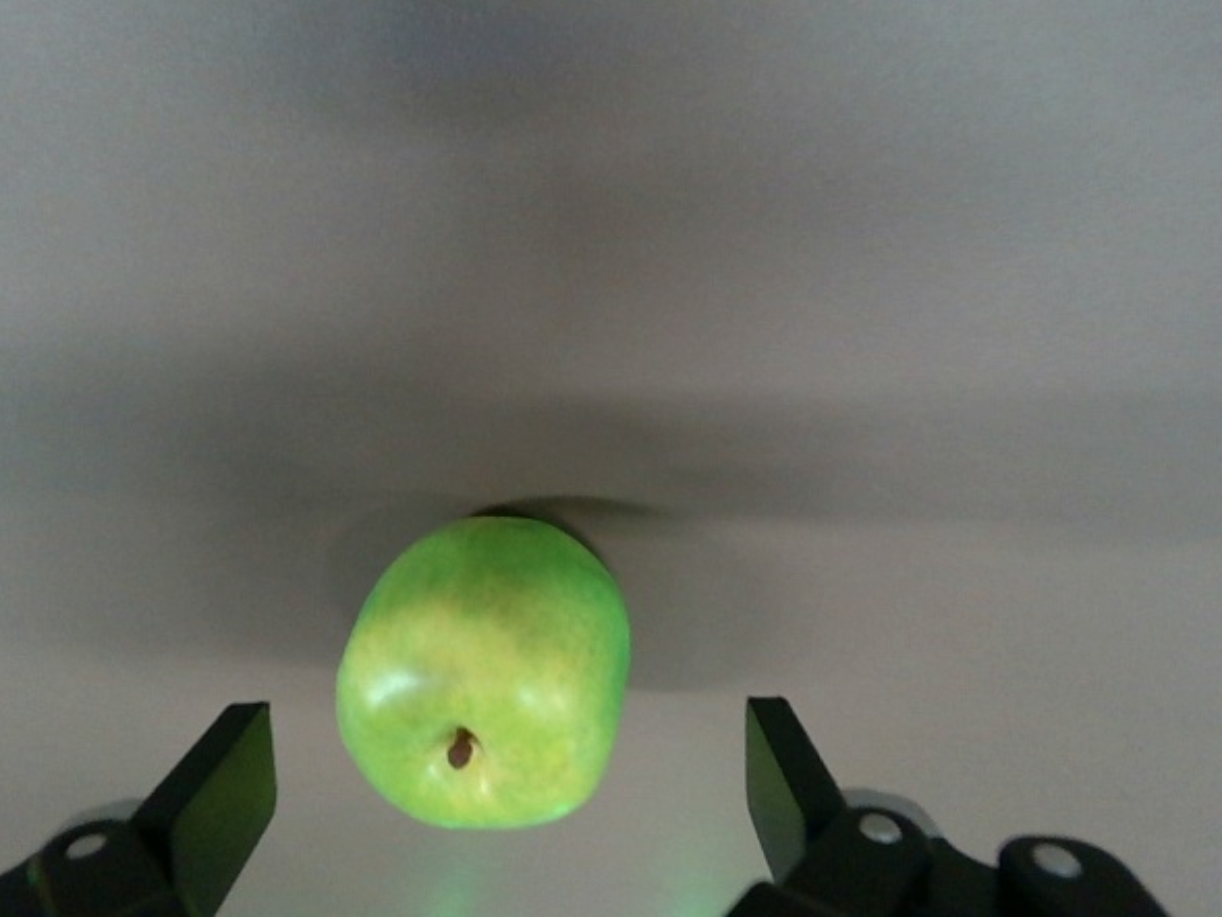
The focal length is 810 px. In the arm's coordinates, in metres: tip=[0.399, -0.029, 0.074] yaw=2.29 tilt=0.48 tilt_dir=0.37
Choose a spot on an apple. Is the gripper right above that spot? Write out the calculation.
Apple: pixel (488, 671)
Spot straight below the gripper: (570, 482)
Gap right in the picture ≈ -0.011 m
Gap up in the picture ≈ -0.016 m
Picture right, in the arm's axes = (cos(yaw), sin(yaw)) = (cos(2.29), sin(2.29)) = (-0.659, 0.752)
Picture up, in the arm's axes = (-sin(yaw), cos(yaw)) = (-0.752, -0.659)
Move = gap right * picture right + gap up * picture up = -0.011 * (-0.659, 0.752) + (-0.016) * (-0.752, -0.659) = (0.019, 0.002) m
Target = tip + move = (0.399, -0.029) + (0.019, 0.002) = (0.418, -0.027) m
Distance to move = sqrt(0.019^2 + 0.002^2) = 0.019 m
Lined up (within 0.02 m)? 0.019 < 0.02, so yes
